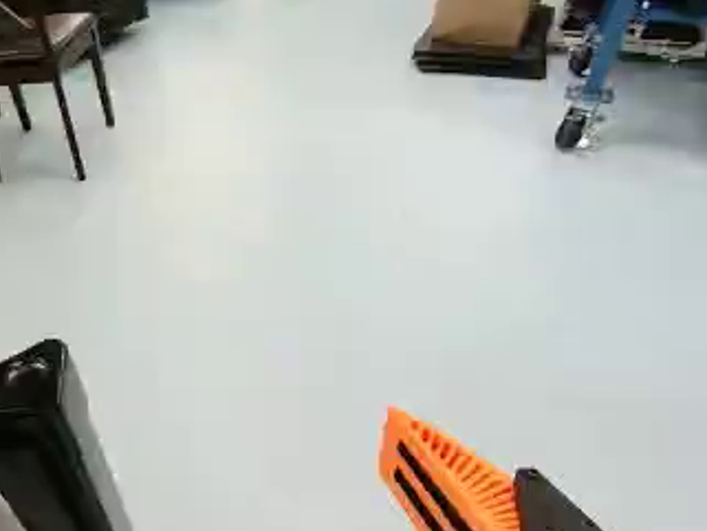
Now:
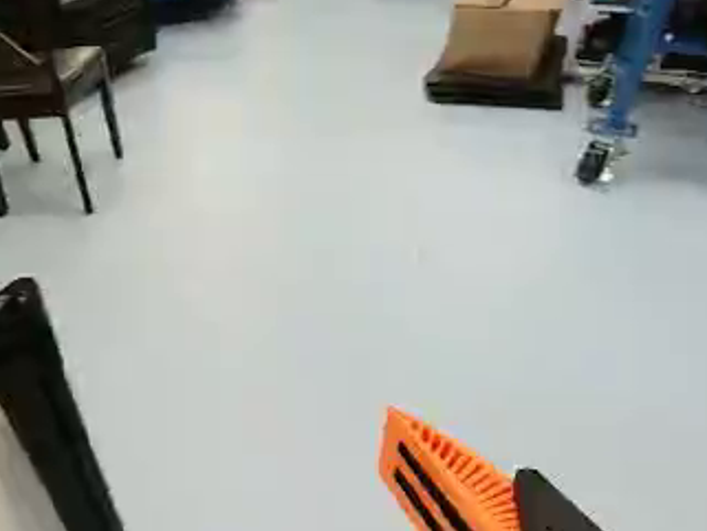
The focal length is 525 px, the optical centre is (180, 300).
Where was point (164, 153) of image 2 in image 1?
[155, 121]
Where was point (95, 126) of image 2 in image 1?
[87, 94]
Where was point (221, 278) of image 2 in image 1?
[211, 240]
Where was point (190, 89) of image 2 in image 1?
[181, 58]
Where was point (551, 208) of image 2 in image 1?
[534, 176]
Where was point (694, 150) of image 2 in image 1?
[670, 118]
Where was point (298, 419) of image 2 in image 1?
[283, 369]
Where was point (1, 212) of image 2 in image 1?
out of view
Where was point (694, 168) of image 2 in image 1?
[669, 135]
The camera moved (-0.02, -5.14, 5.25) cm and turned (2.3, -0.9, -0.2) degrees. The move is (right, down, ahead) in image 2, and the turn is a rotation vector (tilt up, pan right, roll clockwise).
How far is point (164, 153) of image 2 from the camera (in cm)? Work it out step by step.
Same point in image 1: (155, 121)
Lens distortion: small
Corrected for the turn = (155, 121) rotated by (-2.3, 0.9, 0.2) degrees = (164, 144)
Disparity in y = 144 - 153 = -9 px, too small to triangulate
Estimated depth ≈ 221.6 cm
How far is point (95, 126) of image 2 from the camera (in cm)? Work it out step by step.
Same point in image 1: (87, 94)
Lens distortion: small
Corrected for the turn = (87, 94) rotated by (-2.3, 0.9, 0.2) degrees = (97, 118)
Disparity in y = 118 - 126 = -8 px, too small to triangulate
Estimated depth ≈ 252.8 cm
